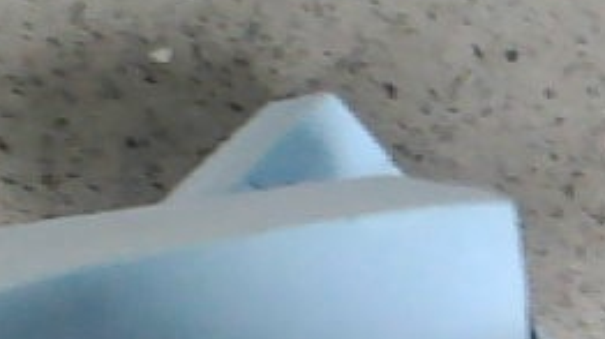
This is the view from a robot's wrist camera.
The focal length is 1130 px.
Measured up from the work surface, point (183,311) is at 13.1 centimeters.
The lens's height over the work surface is 22.8 centimeters.
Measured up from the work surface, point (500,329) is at 12.7 centimeters.
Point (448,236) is 12.9 centimeters above the work surface.
